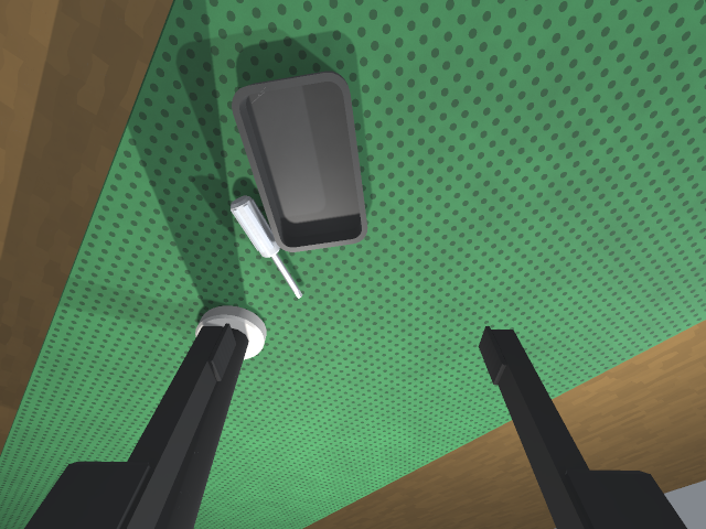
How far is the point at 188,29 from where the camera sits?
0.794ft

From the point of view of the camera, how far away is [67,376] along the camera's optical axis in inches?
18.67

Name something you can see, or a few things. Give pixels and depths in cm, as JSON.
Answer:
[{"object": "screwdriver", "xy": [260, 235], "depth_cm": 32.2}, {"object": "tray", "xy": [305, 159], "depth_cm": 29.9}]

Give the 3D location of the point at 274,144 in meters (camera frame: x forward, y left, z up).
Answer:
(0.291, 0.075, 0.113)

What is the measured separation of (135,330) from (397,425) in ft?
1.572

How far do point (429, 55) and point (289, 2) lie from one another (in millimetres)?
118

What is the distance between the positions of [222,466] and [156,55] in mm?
746

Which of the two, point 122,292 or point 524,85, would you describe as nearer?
point 524,85

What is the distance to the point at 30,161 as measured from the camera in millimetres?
1002

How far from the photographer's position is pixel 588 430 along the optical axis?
85.64 inches

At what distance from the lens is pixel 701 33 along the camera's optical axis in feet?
0.843

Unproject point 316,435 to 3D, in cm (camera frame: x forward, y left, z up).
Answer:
(60.6, 7.3, -33.8)

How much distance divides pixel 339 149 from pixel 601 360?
0.543 metres

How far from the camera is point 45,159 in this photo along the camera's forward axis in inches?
39.35

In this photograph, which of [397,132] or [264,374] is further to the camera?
[264,374]

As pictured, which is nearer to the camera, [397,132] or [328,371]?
[397,132]

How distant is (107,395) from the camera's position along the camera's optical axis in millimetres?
505

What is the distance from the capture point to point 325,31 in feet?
0.808
